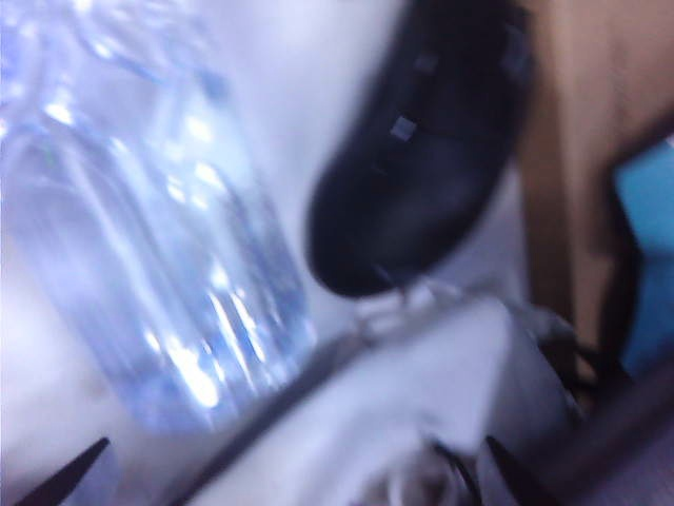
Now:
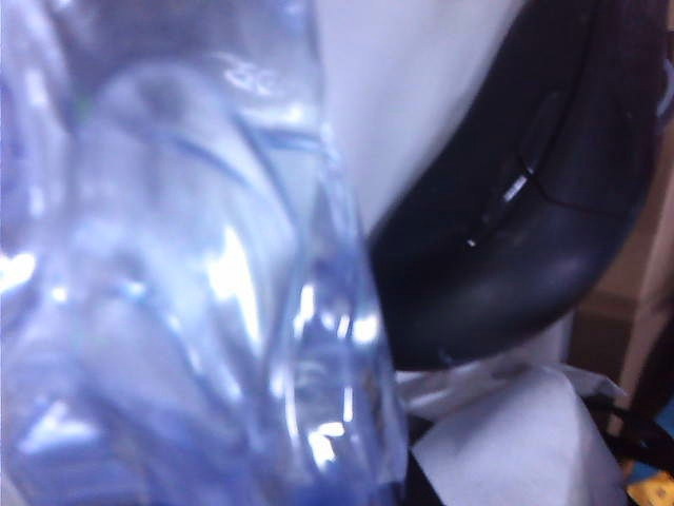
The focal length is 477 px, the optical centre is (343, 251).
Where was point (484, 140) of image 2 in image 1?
[390, 99]
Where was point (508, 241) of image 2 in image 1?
[411, 169]
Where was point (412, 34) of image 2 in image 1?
[329, 28]
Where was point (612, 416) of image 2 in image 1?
[576, 356]
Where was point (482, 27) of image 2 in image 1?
[387, 21]
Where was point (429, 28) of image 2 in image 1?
[342, 24]
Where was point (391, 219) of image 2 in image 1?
[332, 168]
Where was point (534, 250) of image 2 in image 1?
[433, 175]
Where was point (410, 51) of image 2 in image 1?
[329, 40]
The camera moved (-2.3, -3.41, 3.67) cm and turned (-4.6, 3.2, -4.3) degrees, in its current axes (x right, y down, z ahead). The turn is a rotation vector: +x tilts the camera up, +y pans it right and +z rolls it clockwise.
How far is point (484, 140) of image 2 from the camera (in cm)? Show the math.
Match in image 1: (390, 99)
Lens distortion: small
Corrected for the turn = (390, 99) rotated by (4.6, -3.2, 4.3) degrees = (377, 60)
Parallax in x = 377 - 484 = -107 px
Pixels from centre = 377 - 343 = 34 px
Depth = (focal length · move right - pixels from centre · move ahead) / parallax = (477 · (-2.3) - 34 · 3.67) / (-107) = (-1097.1 - 124.78) / (-107) = -1221.88 / (-107) = 11.4 cm
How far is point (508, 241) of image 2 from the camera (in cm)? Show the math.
Match in image 1: (411, 169)
Lens distortion: small
Corrected for the turn = (411, 169) rotated by (4.6, -3.2, 4.3) degrees = (392, 134)
Parallax in x = 392 - 508 = -116 px
Pixels from centre = 392 - 343 = 49 px
Depth = (focal length · move right - pixels from centre · move ahead) / parallax = (477 · (-2.3) - 49 · 3.67) / (-116) = (-1097.1 - 179.83) / (-116) = -1276.93 / (-116) = 11.0 cm
